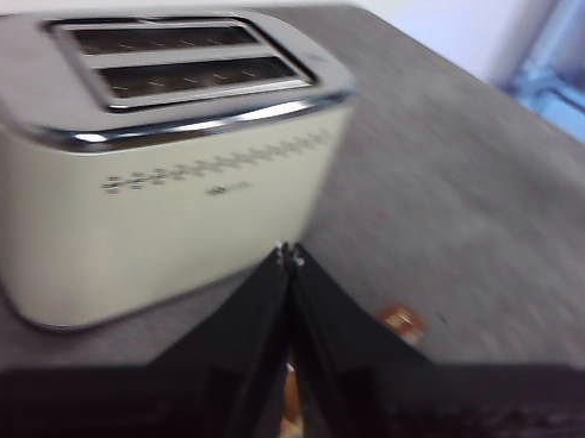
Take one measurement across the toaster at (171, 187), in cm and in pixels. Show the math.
Physical size ≈ 21.4 cm
Edge pixels: (156, 10), (180, 291)
Apparent size = √((180 - 156)² + (291 - 10)²) = 282 px
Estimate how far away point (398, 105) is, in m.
0.80
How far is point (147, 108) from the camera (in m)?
0.31
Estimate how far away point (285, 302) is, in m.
0.11
